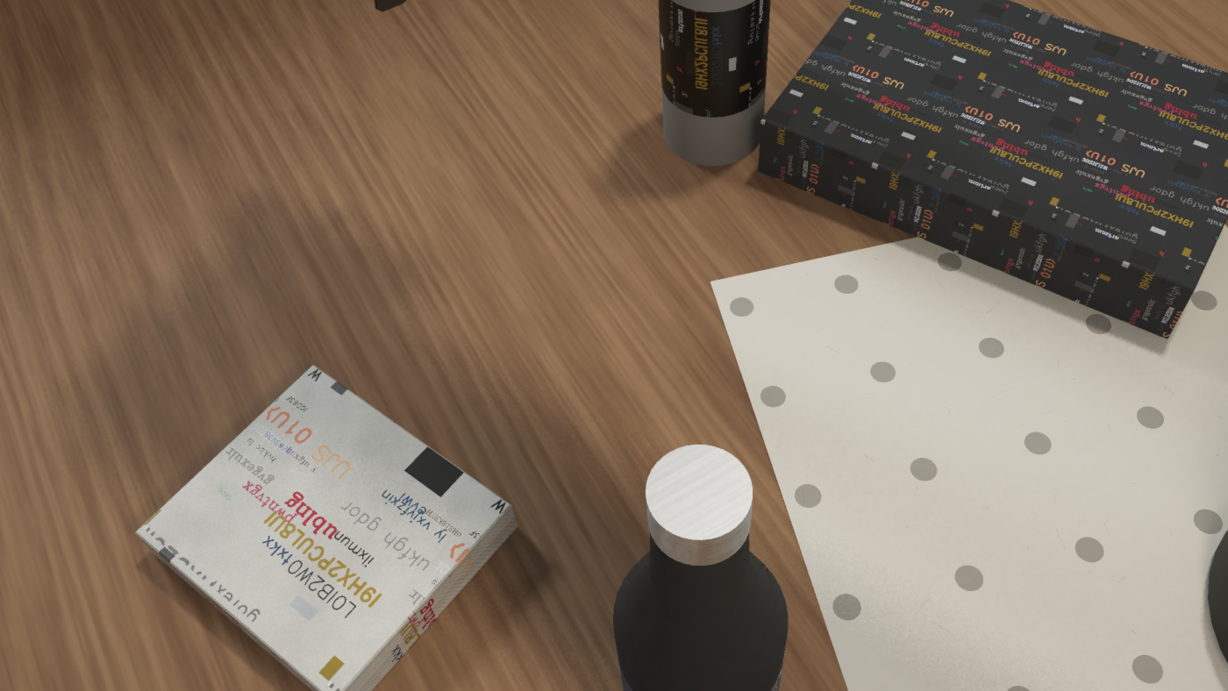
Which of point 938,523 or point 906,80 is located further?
point 906,80

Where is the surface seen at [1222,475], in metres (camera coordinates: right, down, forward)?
(0.292, 0.062, 0.588)

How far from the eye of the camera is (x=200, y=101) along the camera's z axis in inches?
30.69

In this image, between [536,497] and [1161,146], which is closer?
[536,497]

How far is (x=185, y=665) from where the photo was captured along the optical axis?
0.567 meters

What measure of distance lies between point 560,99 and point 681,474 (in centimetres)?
45.8

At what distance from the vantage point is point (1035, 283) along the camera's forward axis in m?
0.655

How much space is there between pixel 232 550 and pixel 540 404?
0.167 meters

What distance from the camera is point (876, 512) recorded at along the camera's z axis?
588mm

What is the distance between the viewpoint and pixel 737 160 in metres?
0.721

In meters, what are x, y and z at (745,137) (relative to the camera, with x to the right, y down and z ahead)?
(0.076, -0.121, 0.709)

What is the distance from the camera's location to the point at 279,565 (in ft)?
1.857

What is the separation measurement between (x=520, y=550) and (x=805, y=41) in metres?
0.384

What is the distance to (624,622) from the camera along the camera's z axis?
40.9cm

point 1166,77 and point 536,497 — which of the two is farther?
point 1166,77

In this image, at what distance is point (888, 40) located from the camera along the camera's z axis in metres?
0.708

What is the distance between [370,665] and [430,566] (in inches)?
2.00

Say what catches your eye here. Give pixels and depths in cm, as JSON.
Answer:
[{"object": "box", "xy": [329, 534], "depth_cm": 57.3}]
